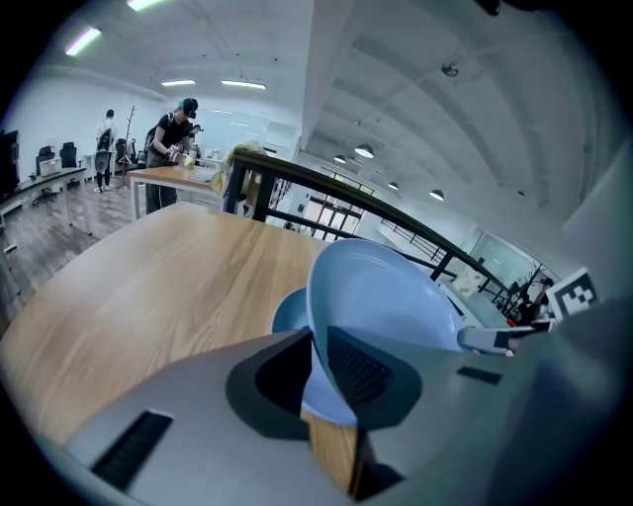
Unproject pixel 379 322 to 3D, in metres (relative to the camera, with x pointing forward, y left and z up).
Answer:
(0.158, -0.073, -0.080)

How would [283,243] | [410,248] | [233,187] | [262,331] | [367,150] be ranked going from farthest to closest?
[410,248], [367,150], [233,187], [283,243], [262,331]

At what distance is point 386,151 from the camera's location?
15.142ft

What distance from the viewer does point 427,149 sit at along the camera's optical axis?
3328 millimetres

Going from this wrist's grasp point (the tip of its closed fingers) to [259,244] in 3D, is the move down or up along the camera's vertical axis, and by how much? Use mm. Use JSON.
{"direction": "up", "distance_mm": 83}

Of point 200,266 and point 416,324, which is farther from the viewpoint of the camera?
point 200,266

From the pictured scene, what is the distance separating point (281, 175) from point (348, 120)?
16.782ft

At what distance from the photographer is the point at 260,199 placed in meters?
0.642

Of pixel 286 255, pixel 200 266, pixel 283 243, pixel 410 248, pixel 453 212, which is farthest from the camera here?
pixel 410 248

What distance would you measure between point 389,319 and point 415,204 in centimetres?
761.6

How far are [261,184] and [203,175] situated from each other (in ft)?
2.878

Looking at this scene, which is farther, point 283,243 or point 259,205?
point 259,205

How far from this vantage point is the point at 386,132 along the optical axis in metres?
3.587

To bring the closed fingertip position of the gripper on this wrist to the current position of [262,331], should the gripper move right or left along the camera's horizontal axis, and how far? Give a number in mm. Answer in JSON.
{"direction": "left", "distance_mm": 94}

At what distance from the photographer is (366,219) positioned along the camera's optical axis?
23.788 feet

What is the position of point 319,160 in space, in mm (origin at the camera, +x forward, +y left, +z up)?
(5918, -129, 4131)

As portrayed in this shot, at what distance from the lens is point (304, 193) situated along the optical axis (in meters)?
6.427

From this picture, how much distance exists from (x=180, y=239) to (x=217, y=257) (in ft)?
0.413

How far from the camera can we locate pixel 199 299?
0.208 metres

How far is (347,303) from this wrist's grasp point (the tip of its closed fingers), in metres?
0.054

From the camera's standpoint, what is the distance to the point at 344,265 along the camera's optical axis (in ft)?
0.589

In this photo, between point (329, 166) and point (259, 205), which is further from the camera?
point (329, 166)

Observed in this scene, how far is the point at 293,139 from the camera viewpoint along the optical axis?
3.963m

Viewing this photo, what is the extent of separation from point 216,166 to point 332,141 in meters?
4.668

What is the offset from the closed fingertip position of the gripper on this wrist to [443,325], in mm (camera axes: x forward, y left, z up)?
(50, -169, -47)

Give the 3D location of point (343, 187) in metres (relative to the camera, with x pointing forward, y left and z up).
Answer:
(0.639, -0.121, 0.306)

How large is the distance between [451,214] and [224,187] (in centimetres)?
644.0
